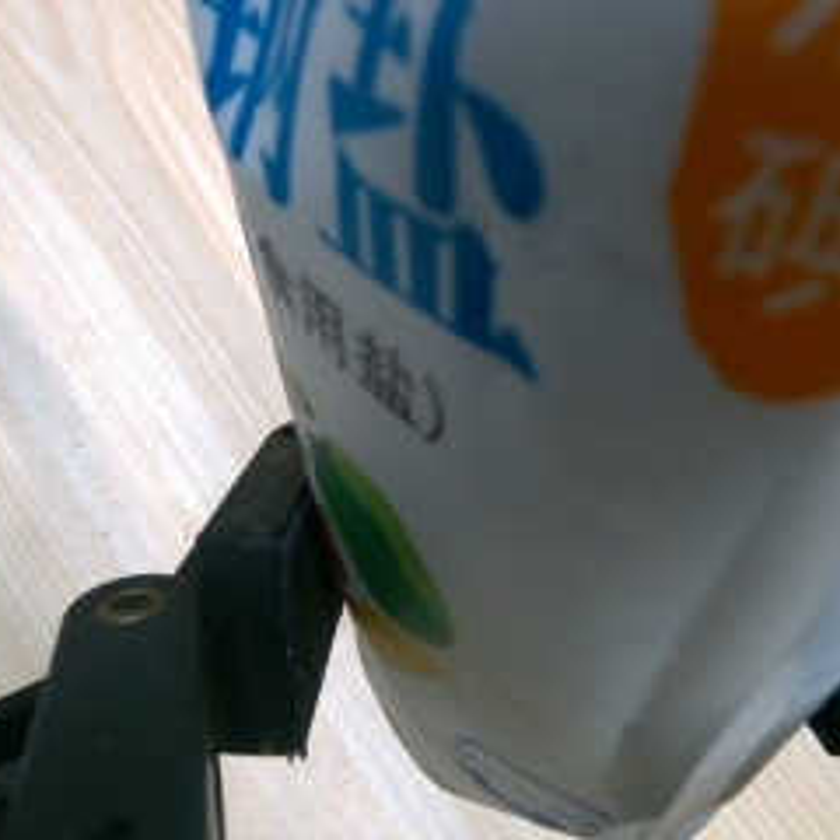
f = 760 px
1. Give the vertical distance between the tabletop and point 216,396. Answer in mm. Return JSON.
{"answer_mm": 0}
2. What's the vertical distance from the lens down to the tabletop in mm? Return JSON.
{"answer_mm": 217}
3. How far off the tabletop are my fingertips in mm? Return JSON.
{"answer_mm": 140}
